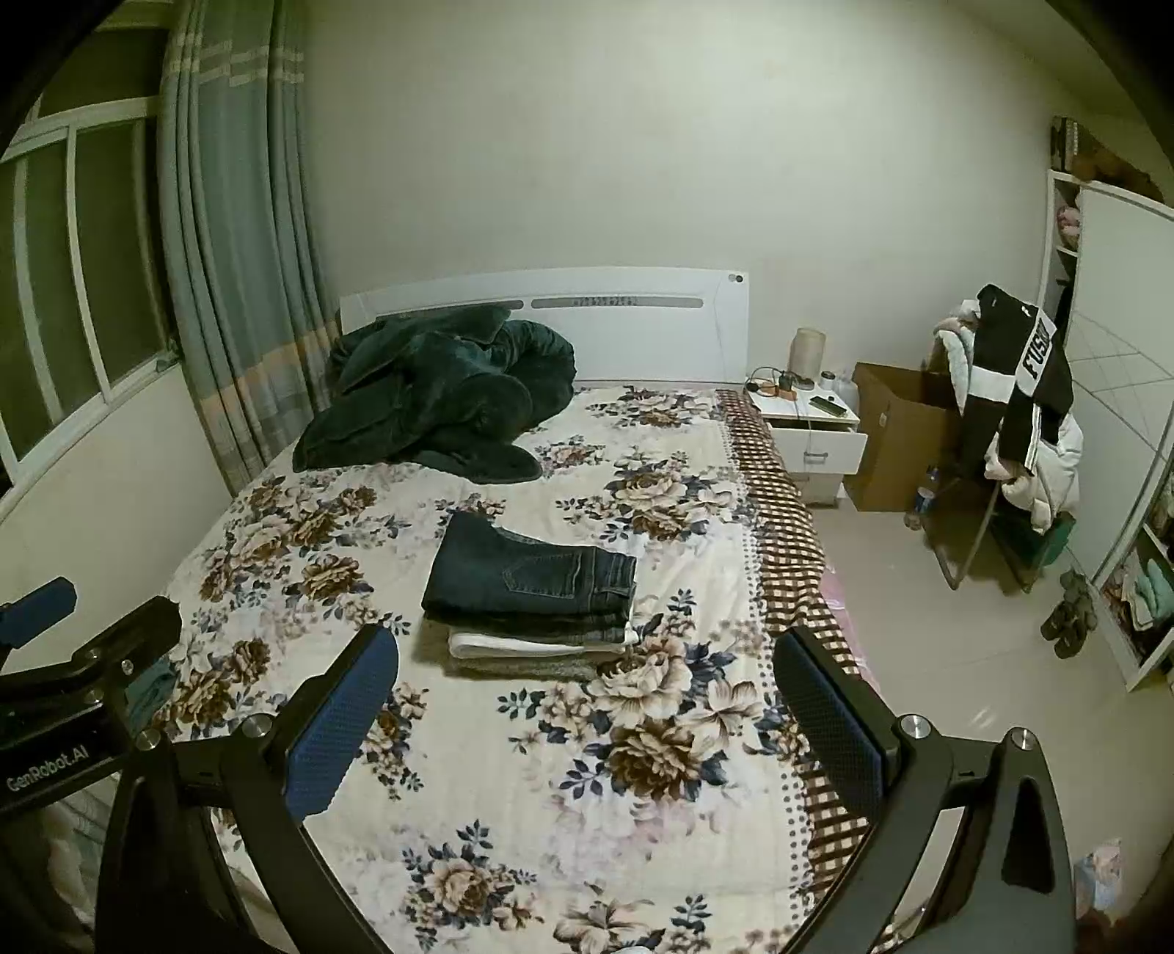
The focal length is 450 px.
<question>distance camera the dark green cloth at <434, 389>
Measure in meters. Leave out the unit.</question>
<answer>1.198</answer>
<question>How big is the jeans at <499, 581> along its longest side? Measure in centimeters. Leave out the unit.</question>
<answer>32.3</answer>
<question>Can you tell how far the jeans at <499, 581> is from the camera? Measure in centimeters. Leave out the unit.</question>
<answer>70.3</answer>
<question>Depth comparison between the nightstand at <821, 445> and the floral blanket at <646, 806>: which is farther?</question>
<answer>nightstand</answer>
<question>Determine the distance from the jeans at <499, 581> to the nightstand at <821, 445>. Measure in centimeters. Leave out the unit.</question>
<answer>139.4</answer>
